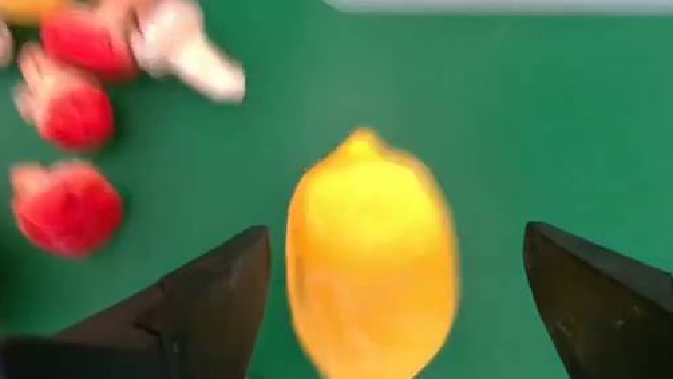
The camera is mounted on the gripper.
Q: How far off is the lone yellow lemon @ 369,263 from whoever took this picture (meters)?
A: The camera is 0.131 m from the lone yellow lemon @ 369,263.
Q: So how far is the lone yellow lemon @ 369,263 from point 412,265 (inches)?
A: roughly 0.5 in
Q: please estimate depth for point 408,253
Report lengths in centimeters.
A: I'd say 13.3 cm.
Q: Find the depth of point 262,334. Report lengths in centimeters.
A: Depth: 16.2 cm.
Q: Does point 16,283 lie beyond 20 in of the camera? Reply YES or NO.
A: NO
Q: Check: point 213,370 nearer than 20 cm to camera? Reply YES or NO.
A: YES
